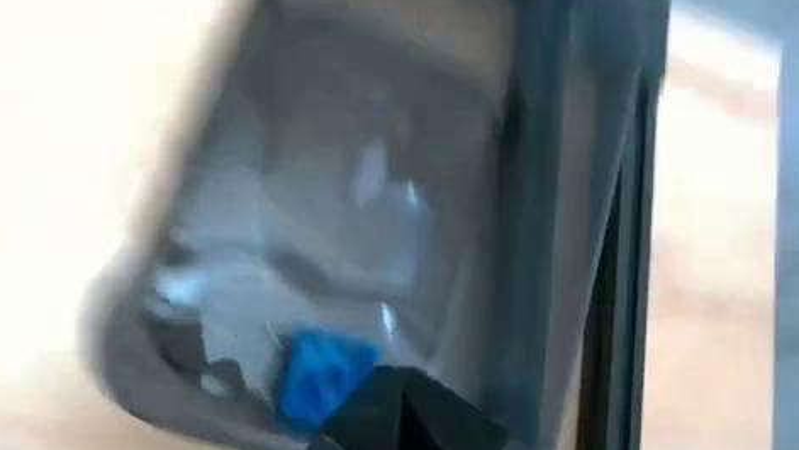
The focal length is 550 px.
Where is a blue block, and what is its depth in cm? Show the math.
Location: (321, 374)
Endpoints: (278, 408), (349, 337)
Size in the image = sqrt((349 - 278)^2 + (408 - 337)^2) = 100 px
Real size ≈ 4.0 cm
Distance from the camera = focal length * real size / size in the image = 550 * 4.0 / 100 = 22.0 cm
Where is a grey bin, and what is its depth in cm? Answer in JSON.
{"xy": [363, 236], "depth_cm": 25.1}
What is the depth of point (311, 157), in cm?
24.8
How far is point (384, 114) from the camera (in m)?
0.26
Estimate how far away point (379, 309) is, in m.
0.25
